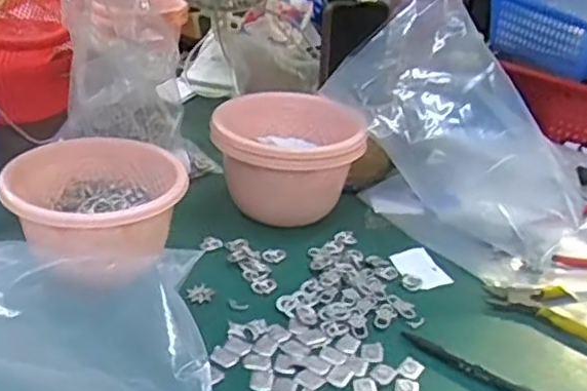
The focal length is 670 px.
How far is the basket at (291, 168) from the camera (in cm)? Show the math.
Edge pixels: (211, 141), (367, 141)
True size ≈ 15.9 cm
Size in pixels = 367 - 211 = 156 px
Distance = focal length * true size / size in pixels = 670 * 15.9 / 156 = 68.3 cm
